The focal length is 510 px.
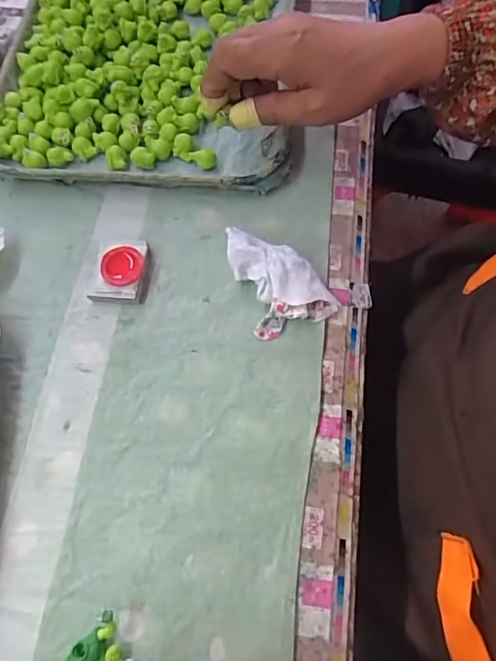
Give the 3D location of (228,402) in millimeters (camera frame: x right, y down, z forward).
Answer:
(-13, 48, 345)

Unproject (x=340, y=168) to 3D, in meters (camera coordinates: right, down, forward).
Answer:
(0.077, -0.136, 0.429)

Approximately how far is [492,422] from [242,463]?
0.153 meters

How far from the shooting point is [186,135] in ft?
1.375

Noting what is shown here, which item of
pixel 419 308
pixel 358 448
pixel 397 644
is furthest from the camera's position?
pixel 419 308

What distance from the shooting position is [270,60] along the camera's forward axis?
337mm

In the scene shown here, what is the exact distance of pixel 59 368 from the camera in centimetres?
35.8

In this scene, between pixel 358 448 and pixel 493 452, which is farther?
pixel 358 448

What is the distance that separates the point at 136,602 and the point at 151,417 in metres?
0.107

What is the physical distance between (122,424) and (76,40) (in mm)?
352

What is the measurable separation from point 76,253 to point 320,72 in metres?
0.222

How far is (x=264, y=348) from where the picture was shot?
35.9 cm

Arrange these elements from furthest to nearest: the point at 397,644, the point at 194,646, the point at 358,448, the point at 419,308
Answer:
the point at 419,308 → the point at 397,644 → the point at 358,448 → the point at 194,646

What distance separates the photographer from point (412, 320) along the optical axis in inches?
16.95

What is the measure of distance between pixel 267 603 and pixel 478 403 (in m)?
0.174

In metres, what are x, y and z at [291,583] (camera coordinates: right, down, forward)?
(0.025, 0.144, 0.299)

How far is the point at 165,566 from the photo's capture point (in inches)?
12.05

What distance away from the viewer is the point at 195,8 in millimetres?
510

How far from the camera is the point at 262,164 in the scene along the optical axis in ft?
1.368

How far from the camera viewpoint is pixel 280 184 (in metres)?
0.412

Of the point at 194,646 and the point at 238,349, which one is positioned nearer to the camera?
the point at 194,646

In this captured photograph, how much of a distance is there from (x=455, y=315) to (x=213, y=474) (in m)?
0.210

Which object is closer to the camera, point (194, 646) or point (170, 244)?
point (194, 646)
